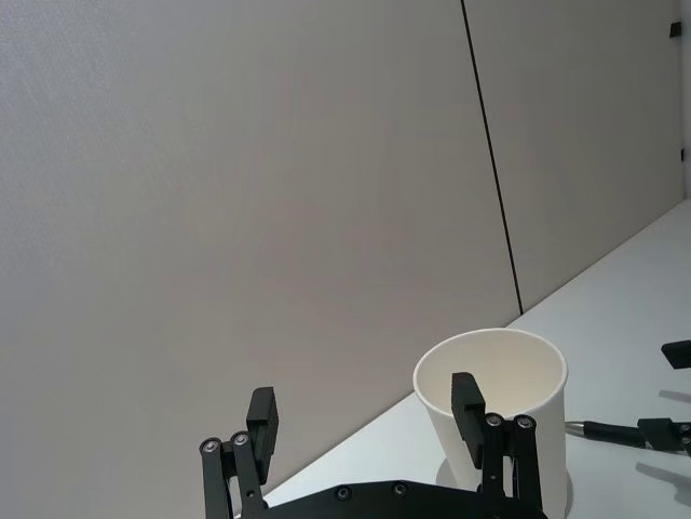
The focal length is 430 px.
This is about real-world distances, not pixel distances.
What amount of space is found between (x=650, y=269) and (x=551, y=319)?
0.159m

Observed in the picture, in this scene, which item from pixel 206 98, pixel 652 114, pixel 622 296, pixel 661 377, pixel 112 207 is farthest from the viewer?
pixel 652 114

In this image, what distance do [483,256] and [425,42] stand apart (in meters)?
0.228

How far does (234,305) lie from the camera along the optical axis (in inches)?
13.23

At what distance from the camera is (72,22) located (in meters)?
0.260

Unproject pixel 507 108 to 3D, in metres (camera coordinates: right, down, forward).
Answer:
(0.175, -0.157, 0.460)

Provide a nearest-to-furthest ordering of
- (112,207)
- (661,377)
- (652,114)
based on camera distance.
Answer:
(112,207) < (661,377) < (652,114)

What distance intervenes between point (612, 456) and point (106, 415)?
0.363m

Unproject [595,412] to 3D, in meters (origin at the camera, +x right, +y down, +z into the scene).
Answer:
(0.204, 0.131, 0.346)

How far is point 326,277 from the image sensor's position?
14.78 inches

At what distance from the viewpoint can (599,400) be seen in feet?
1.168

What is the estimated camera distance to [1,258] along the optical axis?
256 mm

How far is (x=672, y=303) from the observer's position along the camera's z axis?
0.452 metres

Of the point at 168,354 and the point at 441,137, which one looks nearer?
the point at 168,354

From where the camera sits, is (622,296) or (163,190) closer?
(163,190)

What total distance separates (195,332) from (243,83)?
0.191 meters

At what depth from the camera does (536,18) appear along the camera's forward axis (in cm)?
46.2

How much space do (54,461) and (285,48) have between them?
33.9 centimetres

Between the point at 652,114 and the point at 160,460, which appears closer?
the point at 160,460

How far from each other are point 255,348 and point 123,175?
0.538 ft

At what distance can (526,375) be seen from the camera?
0.273 metres

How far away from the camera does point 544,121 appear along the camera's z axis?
0.492m

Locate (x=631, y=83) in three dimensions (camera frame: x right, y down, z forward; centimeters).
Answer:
(38.0, -22.6, 56.3)
